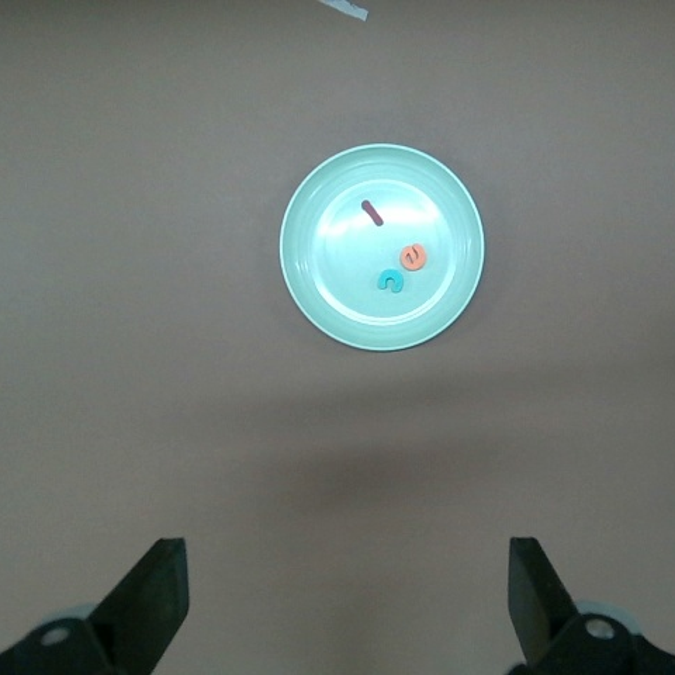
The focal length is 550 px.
<question>Could you work out how far sideways the hand must move to line up with the plate at pixel [381, 235]? Spell it out.</question>
<answer>Right by seven millimetres</answer>
<question>Tell me the along-axis distance from the gripper's tips to the plate at pixel [381, 235]. Spell it out.</question>
<answer>Three hundred ninety-two millimetres</answer>
<question>in gripper frame, up/down to the plate at pixel [381, 235]? Spell it out.</question>
<answer>Up by one hundred thirty-six millimetres</answer>
